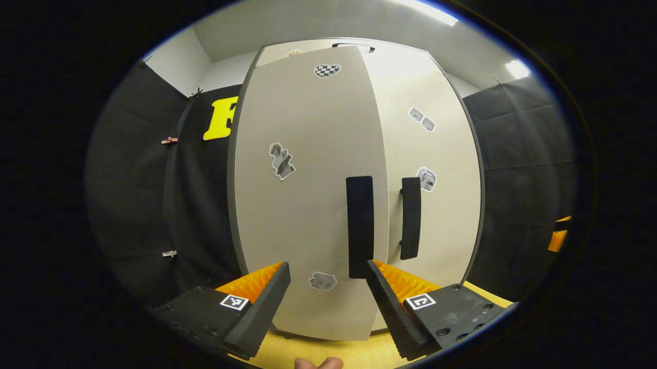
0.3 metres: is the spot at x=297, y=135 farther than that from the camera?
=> No.
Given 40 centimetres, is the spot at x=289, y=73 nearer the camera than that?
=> Yes.
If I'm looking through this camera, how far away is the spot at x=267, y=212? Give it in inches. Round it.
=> Looks like 9 inches.
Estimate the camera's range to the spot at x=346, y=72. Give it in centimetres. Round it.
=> Depth: 21 centimetres.
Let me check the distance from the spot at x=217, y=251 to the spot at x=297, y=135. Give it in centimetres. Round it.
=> I'd say 84 centimetres.
